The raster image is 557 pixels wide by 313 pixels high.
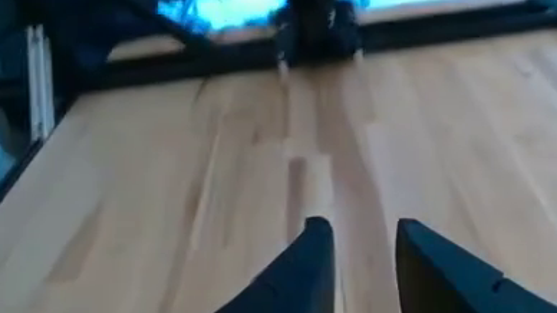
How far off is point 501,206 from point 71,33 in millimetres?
618

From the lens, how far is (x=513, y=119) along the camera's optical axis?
0.48m

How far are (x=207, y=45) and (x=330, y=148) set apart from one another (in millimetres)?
277

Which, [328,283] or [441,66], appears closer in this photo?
[328,283]

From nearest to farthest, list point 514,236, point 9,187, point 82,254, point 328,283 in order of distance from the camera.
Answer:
point 328,283
point 514,236
point 82,254
point 9,187

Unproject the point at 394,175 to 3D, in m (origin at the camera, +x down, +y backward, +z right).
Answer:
(0.019, -0.444, 0.113)

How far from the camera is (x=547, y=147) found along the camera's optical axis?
0.43m

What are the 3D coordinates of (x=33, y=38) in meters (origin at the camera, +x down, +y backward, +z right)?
(-0.157, -0.654, -0.322)

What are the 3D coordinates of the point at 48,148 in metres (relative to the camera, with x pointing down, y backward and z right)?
(-0.010, -0.613, -0.284)

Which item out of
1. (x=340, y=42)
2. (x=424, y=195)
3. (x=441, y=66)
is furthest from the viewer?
(x=340, y=42)

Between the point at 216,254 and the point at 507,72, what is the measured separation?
41.2 centimetres

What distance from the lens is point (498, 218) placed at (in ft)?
1.23

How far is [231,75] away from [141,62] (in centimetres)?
15.6

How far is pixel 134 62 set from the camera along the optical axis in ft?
2.44

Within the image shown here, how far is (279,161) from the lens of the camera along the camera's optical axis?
0.50 meters

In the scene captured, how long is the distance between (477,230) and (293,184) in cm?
17.9

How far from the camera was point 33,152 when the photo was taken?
609mm

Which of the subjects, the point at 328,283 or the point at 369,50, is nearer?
the point at 328,283

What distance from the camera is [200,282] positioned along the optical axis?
1.278 feet

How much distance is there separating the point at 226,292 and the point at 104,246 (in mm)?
141

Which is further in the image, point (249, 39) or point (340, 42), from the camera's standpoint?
point (249, 39)

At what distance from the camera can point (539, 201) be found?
0.38 m

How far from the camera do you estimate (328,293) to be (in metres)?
0.08
